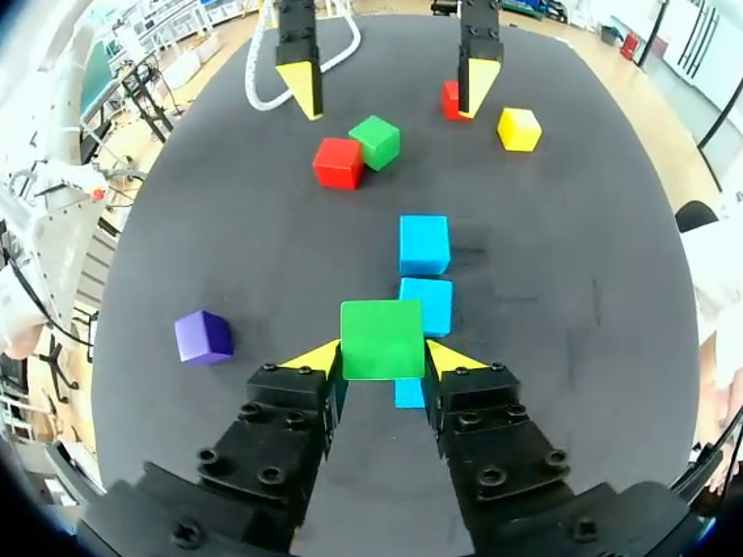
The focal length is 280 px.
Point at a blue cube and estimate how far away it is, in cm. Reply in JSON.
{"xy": [425, 233], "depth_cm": 17.0}
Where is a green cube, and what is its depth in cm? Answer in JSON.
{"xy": [380, 330], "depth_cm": 9.5}
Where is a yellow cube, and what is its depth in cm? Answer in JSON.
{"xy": [520, 131], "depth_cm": 21.6}
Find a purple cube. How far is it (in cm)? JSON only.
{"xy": [203, 334], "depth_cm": 14.1}
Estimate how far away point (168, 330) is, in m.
0.169
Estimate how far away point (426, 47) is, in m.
0.332
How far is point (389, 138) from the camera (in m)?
0.211
